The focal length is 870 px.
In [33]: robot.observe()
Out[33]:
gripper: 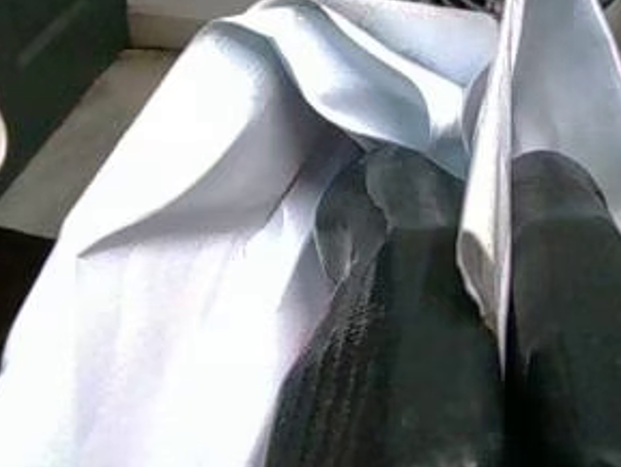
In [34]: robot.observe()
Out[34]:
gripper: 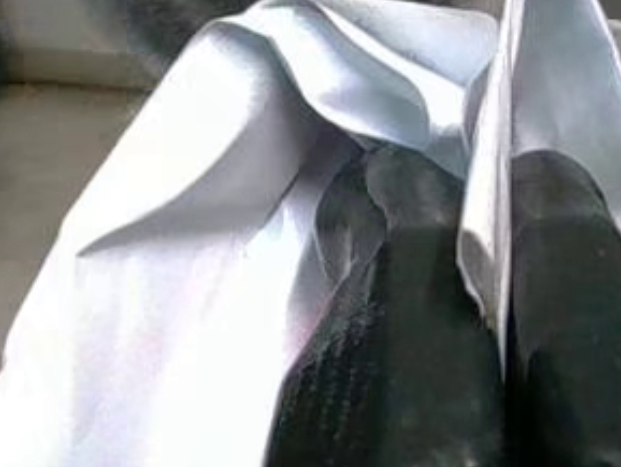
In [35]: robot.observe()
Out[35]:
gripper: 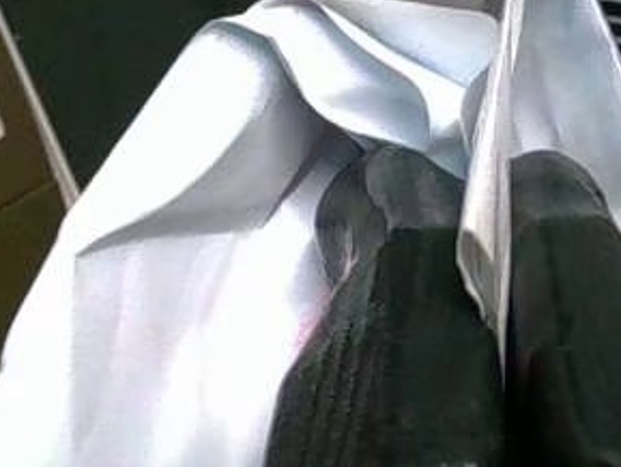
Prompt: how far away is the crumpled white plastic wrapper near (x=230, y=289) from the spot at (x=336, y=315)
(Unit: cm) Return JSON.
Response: {"answer_cm": 5.2}

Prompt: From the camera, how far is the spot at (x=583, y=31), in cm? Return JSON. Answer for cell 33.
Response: {"answer_cm": 10.4}

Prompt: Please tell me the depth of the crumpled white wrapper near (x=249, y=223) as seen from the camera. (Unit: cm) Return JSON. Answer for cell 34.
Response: {"answer_cm": 11.8}

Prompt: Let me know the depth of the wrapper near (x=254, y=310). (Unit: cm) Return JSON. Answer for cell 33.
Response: {"answer_cm": 11.5}

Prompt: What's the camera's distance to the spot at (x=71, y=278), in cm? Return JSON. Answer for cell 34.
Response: {"answer_cm": 10.3}

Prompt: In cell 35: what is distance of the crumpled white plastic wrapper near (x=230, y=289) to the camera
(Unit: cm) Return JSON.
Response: {"answer_cm": 11.9}

